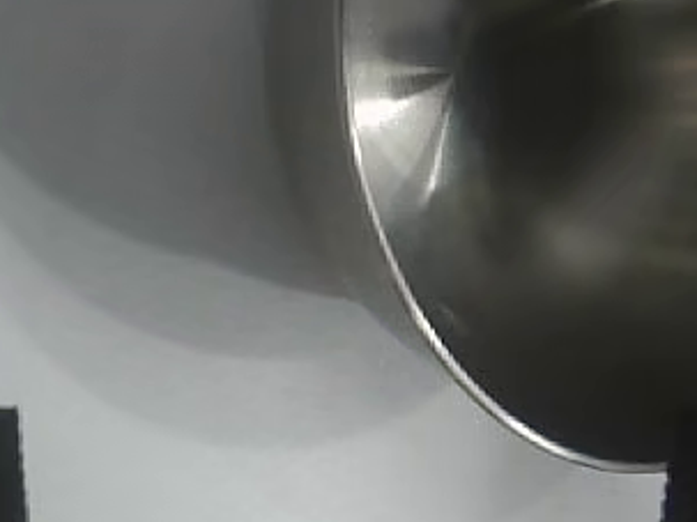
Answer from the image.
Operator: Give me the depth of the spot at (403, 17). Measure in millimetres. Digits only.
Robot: 320
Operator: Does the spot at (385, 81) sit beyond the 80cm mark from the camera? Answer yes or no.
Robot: No.
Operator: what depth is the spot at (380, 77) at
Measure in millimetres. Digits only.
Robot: 322
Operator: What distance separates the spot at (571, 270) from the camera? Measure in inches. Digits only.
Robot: 12.8
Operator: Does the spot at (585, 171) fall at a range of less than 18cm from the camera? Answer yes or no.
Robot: No.
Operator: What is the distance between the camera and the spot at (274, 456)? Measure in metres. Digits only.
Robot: 0.336
